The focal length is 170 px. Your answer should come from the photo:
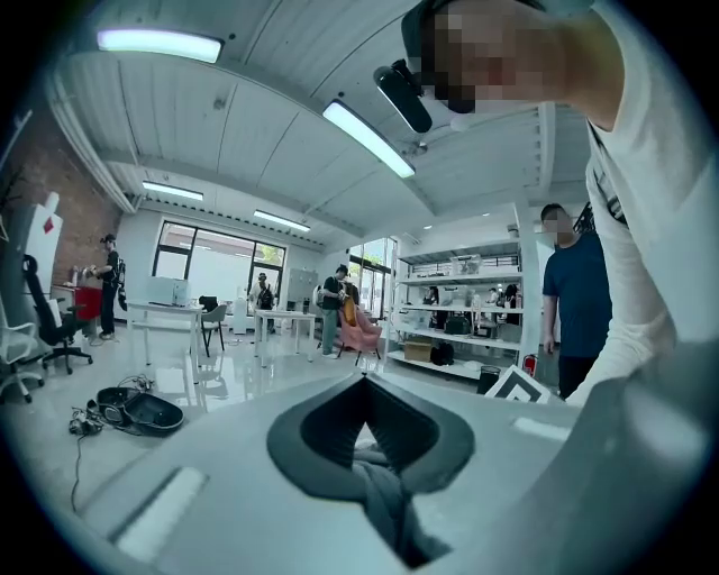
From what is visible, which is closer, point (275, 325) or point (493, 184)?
point (493, 184)

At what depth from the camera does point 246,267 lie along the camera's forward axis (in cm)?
429.7

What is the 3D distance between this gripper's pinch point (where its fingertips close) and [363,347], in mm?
2820

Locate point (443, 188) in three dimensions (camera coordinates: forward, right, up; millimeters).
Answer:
(2369, 1332, 1633)

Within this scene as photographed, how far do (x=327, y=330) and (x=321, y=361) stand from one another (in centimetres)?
53.9

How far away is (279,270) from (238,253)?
127.7 cm

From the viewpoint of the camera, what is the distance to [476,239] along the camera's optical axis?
18.185 feet

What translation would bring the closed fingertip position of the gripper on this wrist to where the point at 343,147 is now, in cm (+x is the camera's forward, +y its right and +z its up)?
(168.7, -23.8, 185.4)

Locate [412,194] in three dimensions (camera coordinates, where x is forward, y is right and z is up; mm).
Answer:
(2380, 800, 1453)

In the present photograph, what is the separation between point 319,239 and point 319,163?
3152mm

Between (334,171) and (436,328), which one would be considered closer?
(334,171)

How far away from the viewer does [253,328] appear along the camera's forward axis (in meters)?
4.124

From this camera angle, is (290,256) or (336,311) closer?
(336,311)

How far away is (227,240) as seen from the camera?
3914 millimetres

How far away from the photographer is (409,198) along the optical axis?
2.766m

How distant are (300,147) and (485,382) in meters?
3.681

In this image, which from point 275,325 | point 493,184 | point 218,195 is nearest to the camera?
point 493,184

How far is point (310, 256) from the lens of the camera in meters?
5.220

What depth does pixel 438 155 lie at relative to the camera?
1.748m

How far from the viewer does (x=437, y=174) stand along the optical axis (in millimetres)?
2095

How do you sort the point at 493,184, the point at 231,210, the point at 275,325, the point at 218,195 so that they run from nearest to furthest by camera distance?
the point at 493,184 → the point at 218,195 → the point at 231,210 → the point at 275,325

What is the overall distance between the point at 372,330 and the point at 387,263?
430.4 cm

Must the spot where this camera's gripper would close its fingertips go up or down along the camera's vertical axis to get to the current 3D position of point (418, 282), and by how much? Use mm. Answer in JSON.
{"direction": "up", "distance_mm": 150}

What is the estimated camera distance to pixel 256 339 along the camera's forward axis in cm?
243.6

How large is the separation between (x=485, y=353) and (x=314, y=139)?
4.052 metres

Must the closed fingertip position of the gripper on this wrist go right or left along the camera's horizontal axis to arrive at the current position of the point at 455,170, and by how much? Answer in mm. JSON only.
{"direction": "right", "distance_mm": 1324}

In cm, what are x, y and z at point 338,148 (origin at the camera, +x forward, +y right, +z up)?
(181.5, -29.0, 180.2)
